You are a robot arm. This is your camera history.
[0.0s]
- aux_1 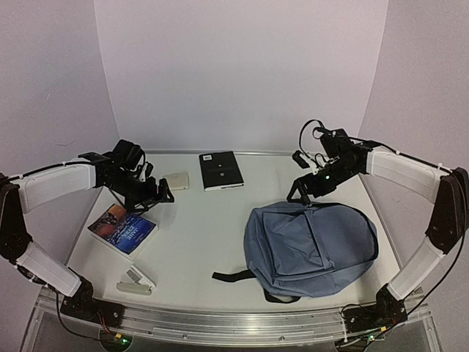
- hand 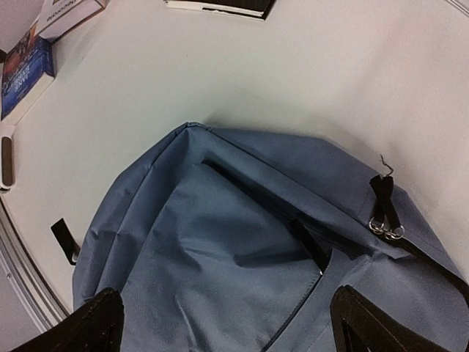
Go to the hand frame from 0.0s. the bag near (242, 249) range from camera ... 200mm
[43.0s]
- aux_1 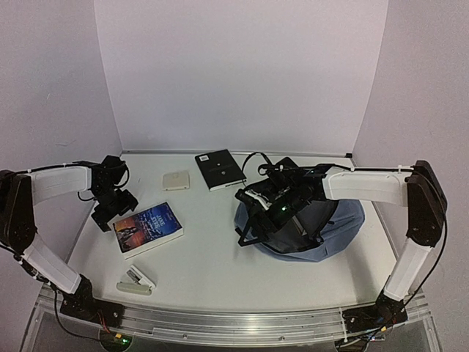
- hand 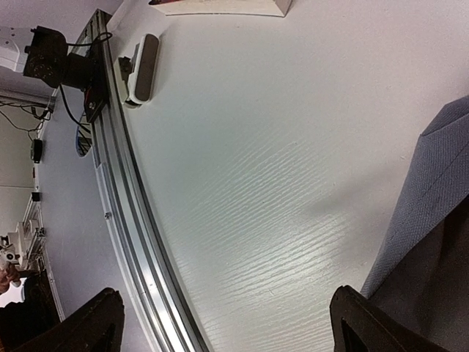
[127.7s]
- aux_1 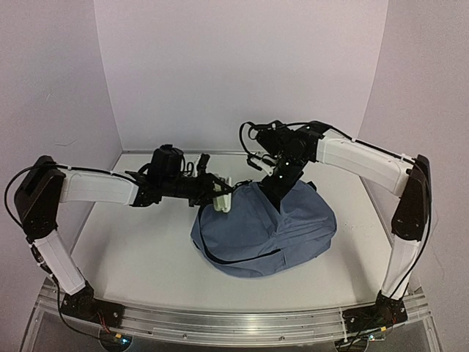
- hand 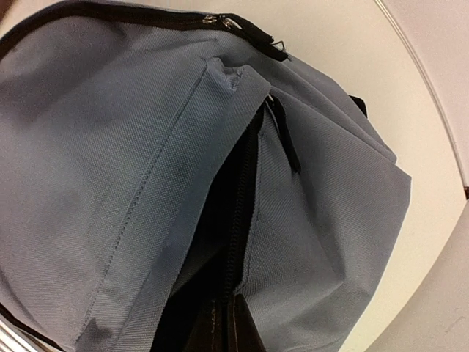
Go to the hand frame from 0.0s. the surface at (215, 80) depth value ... 270mm
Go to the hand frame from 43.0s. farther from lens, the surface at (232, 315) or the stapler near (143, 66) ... the stapler near (143, 66)
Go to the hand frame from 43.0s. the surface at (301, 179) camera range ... 198mm
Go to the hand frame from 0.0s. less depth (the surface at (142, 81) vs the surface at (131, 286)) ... the surface at (131, 286)
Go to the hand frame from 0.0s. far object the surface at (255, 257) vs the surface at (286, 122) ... the surface at (286, 122)
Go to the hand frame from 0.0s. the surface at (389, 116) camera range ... 219mm
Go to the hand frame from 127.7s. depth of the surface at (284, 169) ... 156mm
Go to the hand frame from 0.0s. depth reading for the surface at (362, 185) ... 197mm
